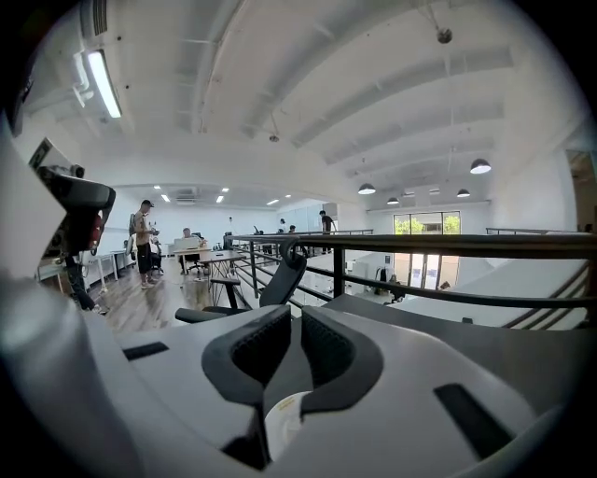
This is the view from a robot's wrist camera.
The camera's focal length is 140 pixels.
[request] How much distance separates the camera from the spot at (x=367, y=265) (metres)? Leave out the unit.
[reply] 7.83
[request] Which one is less deep in the scene, the spot at (x=312, y=171) or the spot at (x=411, y=133)?
[reply] spot at (x=411, y=133)
[request] Is the camera more than 2.3 m away from the spot at (x=320, y=140)?
[reply] Yes
[request] What is the distance between the spot at (x=225, y=155) and the spot at (x=320, y=140), measured point to point (metres)? Leave out the unit.
[reply] 2.77
[request] Find which of the spot at (x=225, y=155) and the spot at (x=426, y=273) lies farther from the camera.
[reply] spot at (x=426, y=273)
